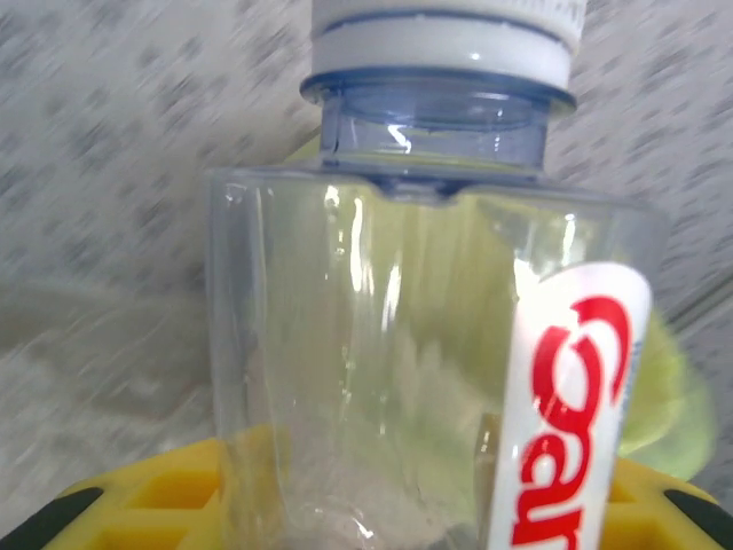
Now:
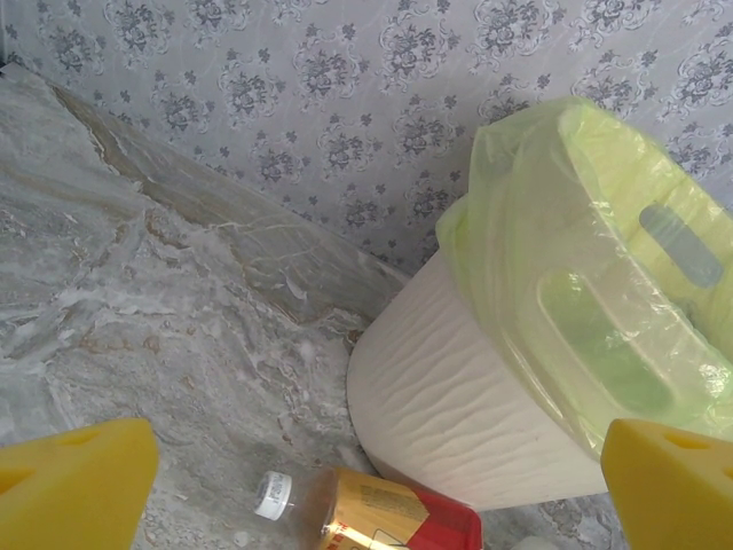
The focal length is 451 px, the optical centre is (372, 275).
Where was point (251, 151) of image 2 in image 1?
[48, 246]
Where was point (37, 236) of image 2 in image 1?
out of view
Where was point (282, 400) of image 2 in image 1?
hidden
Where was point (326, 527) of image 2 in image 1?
out of view
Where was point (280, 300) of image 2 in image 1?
[125, 405]
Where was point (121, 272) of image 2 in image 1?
out of view
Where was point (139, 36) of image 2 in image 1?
out of view
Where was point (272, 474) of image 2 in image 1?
out of view
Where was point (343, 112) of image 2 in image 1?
[133, 182]
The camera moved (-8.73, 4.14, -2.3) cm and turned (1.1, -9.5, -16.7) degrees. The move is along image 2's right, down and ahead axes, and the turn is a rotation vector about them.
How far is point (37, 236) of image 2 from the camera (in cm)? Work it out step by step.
Same point in image 1: out of view, so can't triangulate
Depth ≈ 37.0 cm
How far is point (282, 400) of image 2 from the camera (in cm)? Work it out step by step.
Same point in image 1: hidden, so can't triangulate
Depth ≈ 40.5 cm
